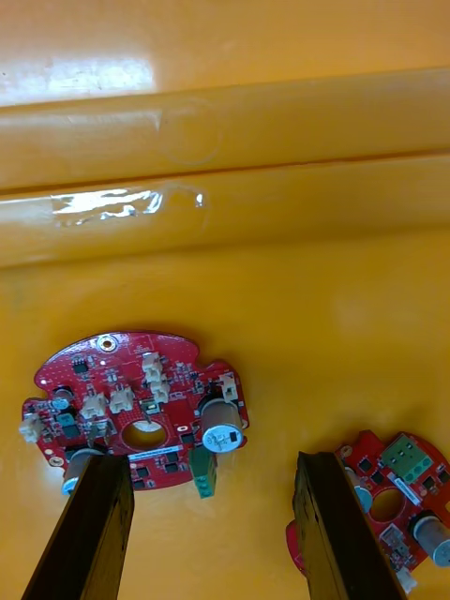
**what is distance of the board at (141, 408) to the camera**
Approx. 15 cm

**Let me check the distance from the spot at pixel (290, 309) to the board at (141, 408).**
Approx. 7 cm

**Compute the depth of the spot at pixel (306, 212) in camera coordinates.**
Approx. 8 cm

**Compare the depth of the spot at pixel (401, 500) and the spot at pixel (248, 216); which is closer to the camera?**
The spot at pixel (248, 216)

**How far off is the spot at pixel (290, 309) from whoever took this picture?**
Approx. 15 cm

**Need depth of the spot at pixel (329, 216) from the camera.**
Approx. 8 cm

